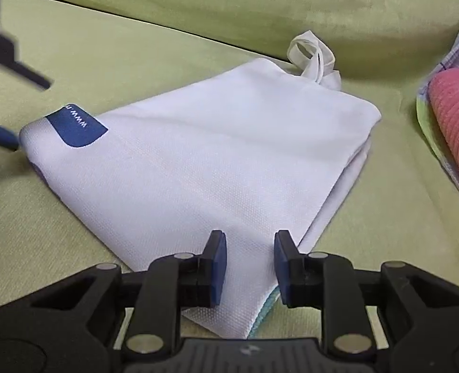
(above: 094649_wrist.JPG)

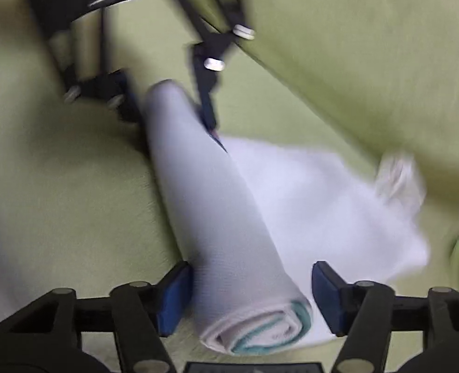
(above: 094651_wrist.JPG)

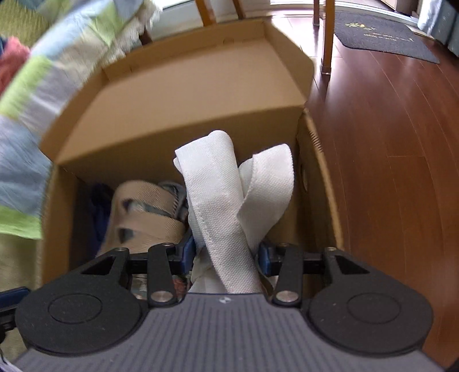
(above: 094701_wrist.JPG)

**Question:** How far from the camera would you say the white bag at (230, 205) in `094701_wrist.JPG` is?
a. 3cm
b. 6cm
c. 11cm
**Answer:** c

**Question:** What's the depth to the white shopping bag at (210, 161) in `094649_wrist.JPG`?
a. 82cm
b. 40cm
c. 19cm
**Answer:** c

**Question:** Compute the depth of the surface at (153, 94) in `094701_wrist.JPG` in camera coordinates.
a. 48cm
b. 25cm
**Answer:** b

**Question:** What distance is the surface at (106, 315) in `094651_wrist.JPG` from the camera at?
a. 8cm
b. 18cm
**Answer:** a

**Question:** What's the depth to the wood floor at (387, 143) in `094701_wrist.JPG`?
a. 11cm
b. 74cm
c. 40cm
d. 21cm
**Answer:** c

